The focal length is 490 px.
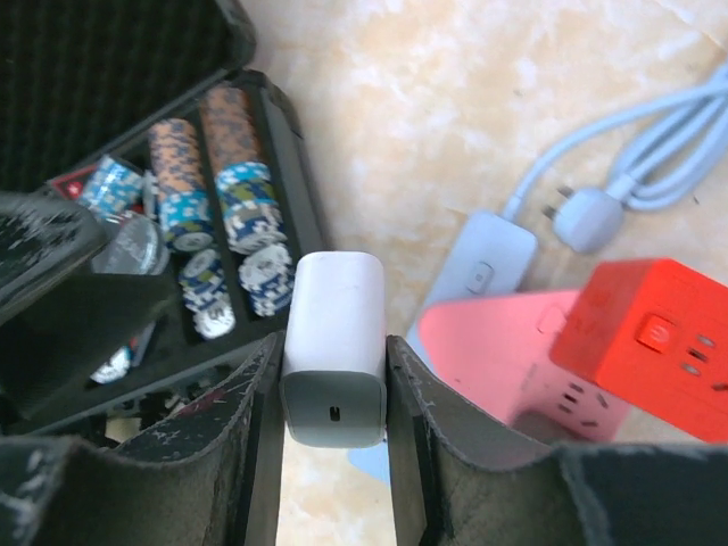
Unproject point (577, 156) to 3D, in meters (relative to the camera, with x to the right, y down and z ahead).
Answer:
(0.136, -0.074, 0.316)

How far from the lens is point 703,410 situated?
0.195 m

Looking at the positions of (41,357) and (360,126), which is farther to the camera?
(360,126)

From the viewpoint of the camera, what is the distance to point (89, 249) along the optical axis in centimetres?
11.4

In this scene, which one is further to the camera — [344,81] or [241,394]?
[344,81]

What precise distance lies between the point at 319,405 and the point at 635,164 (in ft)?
0.849

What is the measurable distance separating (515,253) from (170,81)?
304 mm

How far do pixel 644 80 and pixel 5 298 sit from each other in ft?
1.146

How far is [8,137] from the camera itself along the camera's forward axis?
16.83 inches

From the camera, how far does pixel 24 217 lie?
111 mm

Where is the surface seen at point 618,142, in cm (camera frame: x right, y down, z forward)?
(15.8, -8.1, 30.8)

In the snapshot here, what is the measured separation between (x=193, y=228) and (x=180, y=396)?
11.8 cm

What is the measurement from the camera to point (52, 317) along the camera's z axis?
19.3cm

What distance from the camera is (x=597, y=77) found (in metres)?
0.321

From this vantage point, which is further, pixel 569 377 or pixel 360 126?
pixel 360 126

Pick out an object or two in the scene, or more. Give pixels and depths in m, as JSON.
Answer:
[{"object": "white charger plug", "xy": [334, 324], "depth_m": 0.126}]

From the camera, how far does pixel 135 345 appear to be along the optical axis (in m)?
0.364

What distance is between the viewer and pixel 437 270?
0.337 m
